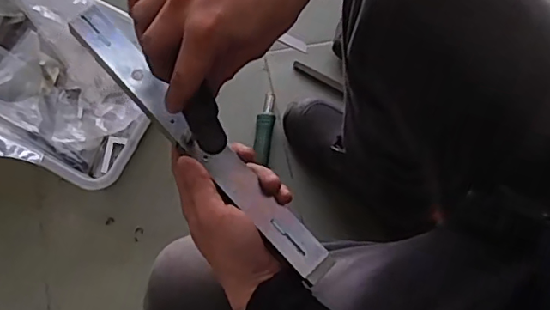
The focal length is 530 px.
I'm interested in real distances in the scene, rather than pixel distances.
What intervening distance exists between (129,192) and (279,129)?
0.860 ft

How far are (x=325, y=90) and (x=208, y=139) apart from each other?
0.53 m

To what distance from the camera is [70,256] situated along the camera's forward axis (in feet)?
2.64

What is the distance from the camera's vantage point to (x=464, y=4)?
0.45 metres

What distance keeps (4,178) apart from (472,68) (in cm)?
70.6

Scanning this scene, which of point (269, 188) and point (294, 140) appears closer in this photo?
point (269, 188)

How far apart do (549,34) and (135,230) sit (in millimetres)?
617

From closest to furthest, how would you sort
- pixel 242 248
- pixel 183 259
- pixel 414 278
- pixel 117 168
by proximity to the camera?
pixel 242 248 → pixel 414 278 → pixel 183 259 → pixel 117 168

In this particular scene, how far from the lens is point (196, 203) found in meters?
0.43

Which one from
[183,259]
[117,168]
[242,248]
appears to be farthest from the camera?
[117,168]

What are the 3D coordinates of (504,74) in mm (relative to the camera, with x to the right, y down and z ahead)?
(191, -67, 462)

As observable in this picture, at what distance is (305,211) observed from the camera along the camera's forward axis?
34.61 inches

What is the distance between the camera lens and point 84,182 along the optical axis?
2.528 feet

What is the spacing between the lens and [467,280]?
46.2cm

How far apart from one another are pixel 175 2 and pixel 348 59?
0.20 m

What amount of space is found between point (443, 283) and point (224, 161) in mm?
213

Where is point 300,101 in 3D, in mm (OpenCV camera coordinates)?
(40, -84, 854)

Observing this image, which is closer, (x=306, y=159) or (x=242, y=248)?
(x=242, y=248)

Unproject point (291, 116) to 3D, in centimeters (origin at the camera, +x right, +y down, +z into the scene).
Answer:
(2.5, -6.2, 86.1)

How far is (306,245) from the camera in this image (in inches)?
17.48

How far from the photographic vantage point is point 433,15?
0.45 meters

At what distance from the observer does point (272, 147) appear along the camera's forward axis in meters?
0.88
